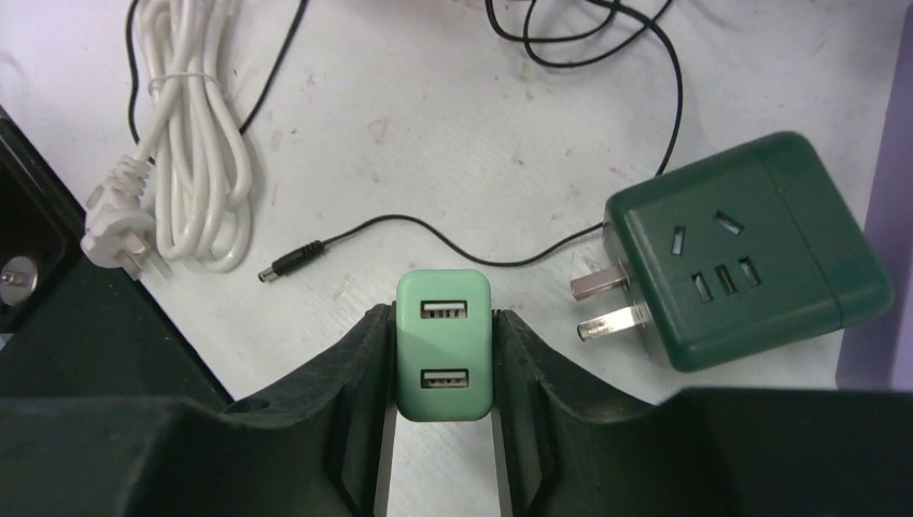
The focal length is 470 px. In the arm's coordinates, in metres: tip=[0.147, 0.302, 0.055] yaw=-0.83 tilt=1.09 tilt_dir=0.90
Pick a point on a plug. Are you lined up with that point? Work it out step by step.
Plug: pixel (445, 345)
Going straight down, the gripper lands at: (443, 315)
Offset right in the picture ≈ 0.009 m
Offset up in the picture ≈ -0.010 m
Picture right, in the arm's axes = (cos(yaw), sin(yaw)) = (cos(-0.83), sin(-0.83)) = (0.675, -0.738)
Picture up, in the arm's axes = (-sin(yaw), cos(yaw)) = (0.738, 0.675)
Move = offset right · picture right + offset up · picture up = 0.009 · (0.675, -0.738) + (-0.010) · (0.738, 0.675) = (-0.001, -0.013) m
New position = tip + move = (0.147, 0.302) + (-0.001, -0.013) = (0.146, 0.289) m
Distance to move = √((-0.001)² + (-0.013)²) = 0.013 m
Lined up (within 0.02 m)? 0.013 < 0.02, so yes
